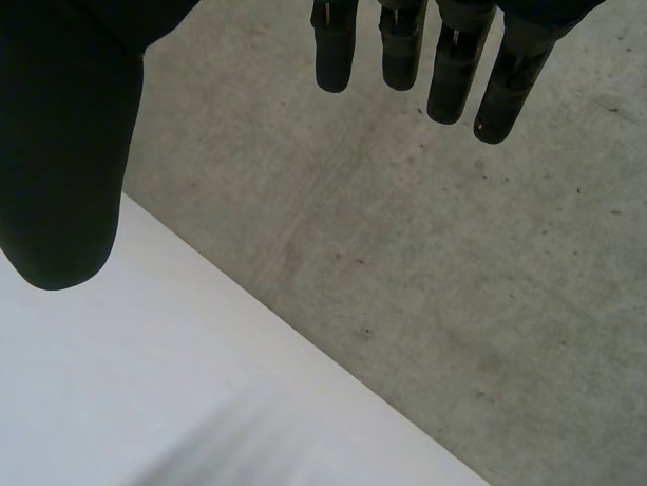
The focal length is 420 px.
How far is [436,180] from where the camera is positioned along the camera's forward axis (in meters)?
0.67

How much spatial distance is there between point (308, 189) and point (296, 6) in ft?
1.06

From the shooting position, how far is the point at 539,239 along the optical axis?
0.63m

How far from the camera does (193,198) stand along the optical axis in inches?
31.15

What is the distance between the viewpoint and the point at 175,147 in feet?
2.62

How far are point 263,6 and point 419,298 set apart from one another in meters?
0.58

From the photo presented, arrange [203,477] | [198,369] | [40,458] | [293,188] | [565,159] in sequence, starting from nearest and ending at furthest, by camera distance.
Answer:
[40,458] → [203,477] → [198,369] → [565,159] → [293,188]

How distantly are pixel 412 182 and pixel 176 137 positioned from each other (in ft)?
1.50

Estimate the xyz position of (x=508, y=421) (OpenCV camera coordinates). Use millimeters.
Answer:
(288, 277, 651)

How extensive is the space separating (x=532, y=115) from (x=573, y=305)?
0.29 metres

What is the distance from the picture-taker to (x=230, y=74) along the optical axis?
2.491ft

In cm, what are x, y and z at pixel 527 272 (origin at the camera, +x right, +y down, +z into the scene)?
(31.0, 4.4, 63.4)

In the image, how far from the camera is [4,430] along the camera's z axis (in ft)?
0.95

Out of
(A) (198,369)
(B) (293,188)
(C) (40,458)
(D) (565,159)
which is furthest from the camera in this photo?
(B) (293,188)

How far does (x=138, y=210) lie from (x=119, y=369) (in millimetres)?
459

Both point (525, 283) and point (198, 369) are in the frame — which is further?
point (525, 283)

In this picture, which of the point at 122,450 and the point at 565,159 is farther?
the point at 565,159

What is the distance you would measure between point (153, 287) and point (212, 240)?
0.22m

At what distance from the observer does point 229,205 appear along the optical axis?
77.0 cm

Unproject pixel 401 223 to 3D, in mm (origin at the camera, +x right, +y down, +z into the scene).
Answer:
(128, -32, 684)

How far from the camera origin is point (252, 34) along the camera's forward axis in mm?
744

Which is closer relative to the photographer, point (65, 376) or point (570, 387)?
point (65, 376)

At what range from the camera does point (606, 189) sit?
600 mm
